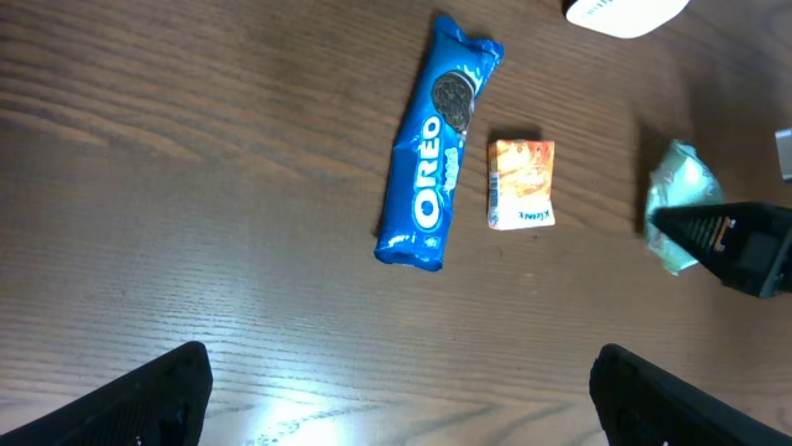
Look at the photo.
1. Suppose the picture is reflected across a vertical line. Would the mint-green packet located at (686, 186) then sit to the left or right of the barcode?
Left.
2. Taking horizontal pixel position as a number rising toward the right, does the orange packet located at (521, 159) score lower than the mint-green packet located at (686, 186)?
Yes.
